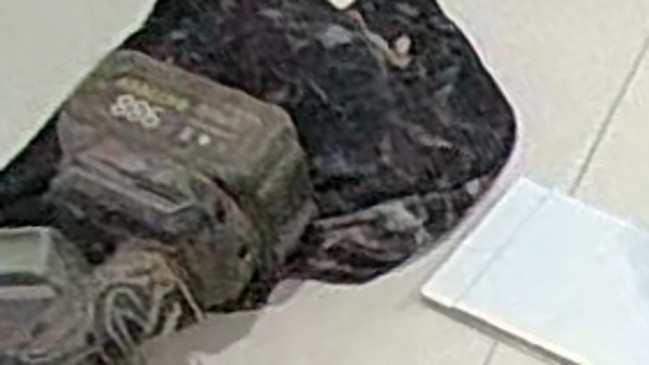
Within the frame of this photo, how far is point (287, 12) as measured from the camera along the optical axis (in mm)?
731

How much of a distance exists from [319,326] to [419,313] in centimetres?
4.8

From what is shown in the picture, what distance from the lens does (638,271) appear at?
675 millimetres

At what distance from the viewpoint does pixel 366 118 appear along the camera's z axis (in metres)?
0.704

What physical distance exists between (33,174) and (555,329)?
279mm

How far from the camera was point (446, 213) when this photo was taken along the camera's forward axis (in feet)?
2.306

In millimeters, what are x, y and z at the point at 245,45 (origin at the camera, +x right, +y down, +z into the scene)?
(-39, -69, 712)

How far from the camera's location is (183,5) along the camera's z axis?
2.490ft

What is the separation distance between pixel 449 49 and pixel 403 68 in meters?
0.048

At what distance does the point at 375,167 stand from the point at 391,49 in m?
0.089

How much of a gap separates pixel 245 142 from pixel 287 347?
0.103m

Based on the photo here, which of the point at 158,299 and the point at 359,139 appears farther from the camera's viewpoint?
the point at 359,139

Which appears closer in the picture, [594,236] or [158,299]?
[158,299]

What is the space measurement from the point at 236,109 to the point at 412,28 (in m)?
0.180

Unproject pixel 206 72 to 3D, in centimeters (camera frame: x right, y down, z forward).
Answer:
(-5.6, -5.3, 68.2)

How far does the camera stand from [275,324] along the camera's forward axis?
2.205 ft

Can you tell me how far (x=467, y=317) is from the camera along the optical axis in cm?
66.2

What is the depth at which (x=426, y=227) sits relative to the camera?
2.284 feet

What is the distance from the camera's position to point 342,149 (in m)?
0.689

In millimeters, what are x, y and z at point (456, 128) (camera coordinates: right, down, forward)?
(70, -29, 737)
